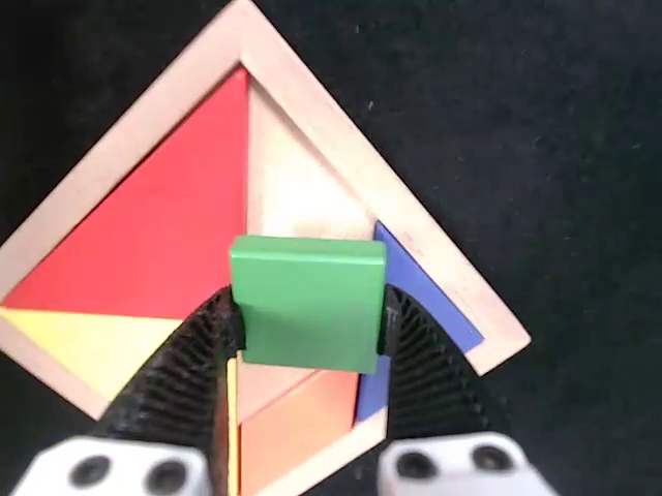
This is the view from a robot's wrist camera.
Can you tell how far the point at (424,132) is from the camera?
13.4 cm
Estimate the true distance between the point at (26,148) and the point at (434,92).
11.3 cm
Measured from the camera, is the point at (259,430) farther than the point at (65,474)? Reply YES or NO.
YES
What's the z-distance of the point at (26,148) from the camera?
12.9 cm
In this picture, how far from the camera is the point at (334,334)?
12.5 cm
